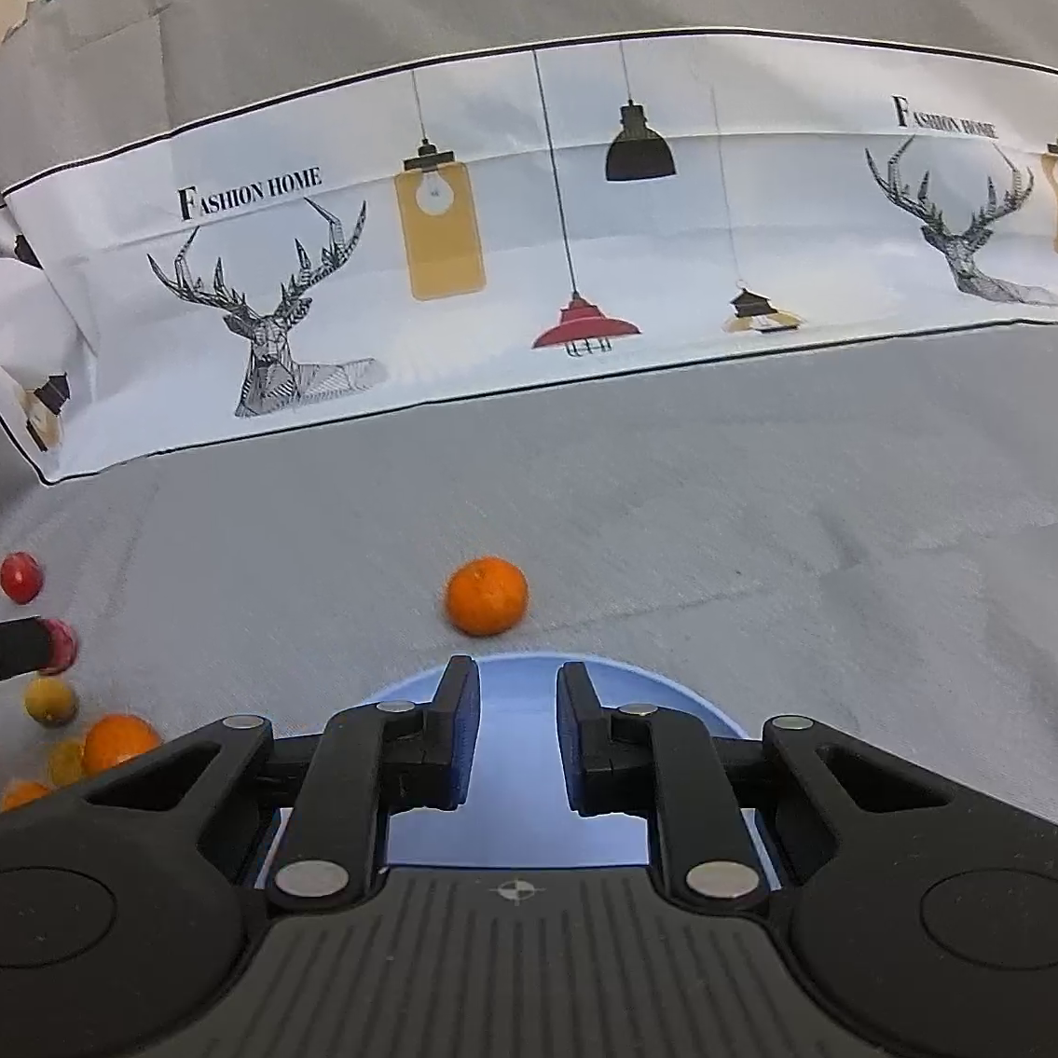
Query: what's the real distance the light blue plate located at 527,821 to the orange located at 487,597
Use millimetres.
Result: Approximately 105 millimetres.
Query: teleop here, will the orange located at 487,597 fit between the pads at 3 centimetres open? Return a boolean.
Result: False
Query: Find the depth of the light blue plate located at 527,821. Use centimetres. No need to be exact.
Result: Approximately 24 centimetres.
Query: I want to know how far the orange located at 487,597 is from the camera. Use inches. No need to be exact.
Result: Approximately 12 inches.
